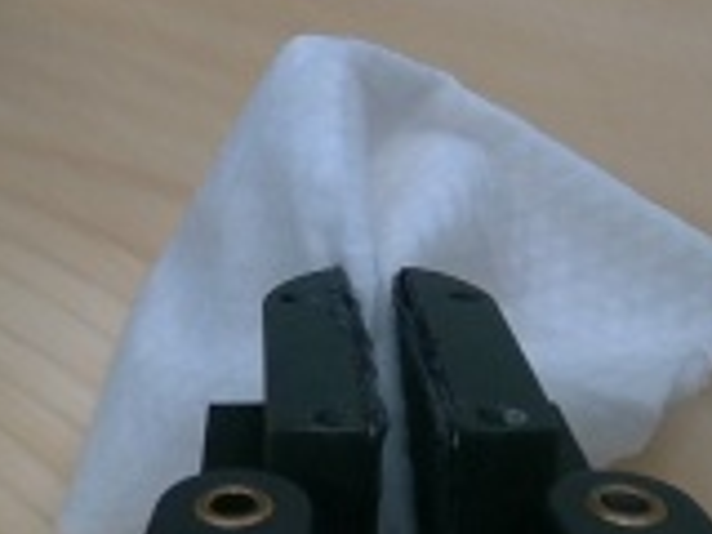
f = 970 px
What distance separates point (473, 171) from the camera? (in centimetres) 14.1 cm.
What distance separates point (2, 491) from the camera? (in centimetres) 14.4 cm.
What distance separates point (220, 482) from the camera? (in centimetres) 7.4 cm.
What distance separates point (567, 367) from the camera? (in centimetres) 12.6 cm.
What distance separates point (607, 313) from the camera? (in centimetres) 13.6 cm.
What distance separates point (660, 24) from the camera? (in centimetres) 18.8 cm.
